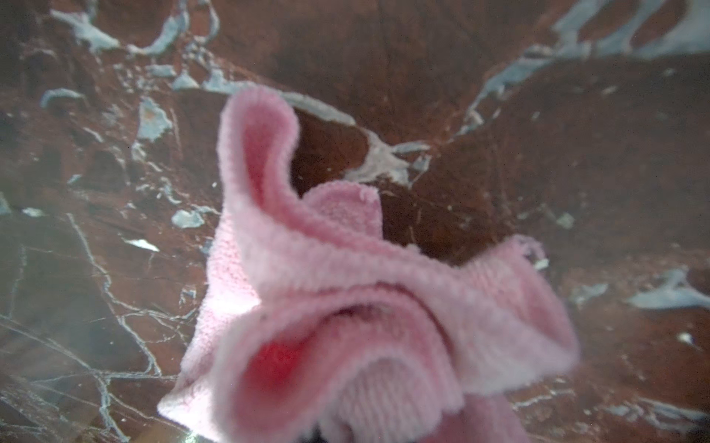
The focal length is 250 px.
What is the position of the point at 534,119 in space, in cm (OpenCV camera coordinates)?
(4.6, -2.3, 6.1)

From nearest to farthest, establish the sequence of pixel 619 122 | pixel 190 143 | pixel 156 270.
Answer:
1. pixel 619 122
2. pixel 190 143
3. pixel 156 270

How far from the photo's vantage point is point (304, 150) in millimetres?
74

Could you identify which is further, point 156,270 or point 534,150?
point 156,270

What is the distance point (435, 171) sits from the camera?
0.07 m

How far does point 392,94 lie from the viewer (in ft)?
0.21

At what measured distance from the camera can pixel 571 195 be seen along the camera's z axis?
6.7cm

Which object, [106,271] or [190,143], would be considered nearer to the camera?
[190,143]

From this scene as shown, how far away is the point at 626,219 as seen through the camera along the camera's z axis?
0.07 meters

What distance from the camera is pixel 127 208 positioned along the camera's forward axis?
95mm

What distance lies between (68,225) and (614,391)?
0.22m

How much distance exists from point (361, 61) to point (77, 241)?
137 millimetres

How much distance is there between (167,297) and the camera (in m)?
0.11

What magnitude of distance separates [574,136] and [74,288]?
20.6 centimetres

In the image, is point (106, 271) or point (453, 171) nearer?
point (453, 171)

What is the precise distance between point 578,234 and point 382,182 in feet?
0.19

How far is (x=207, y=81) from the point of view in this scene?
0.07 meters

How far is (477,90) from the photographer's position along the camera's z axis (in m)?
0.06

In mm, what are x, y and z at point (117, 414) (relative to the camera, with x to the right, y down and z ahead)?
(-160, 126, 171)

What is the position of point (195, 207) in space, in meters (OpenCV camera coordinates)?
(-0.056, -0.003, 0.090)

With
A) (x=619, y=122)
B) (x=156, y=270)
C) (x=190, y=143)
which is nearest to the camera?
(x=619, y=122)

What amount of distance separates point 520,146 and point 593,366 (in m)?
0.08
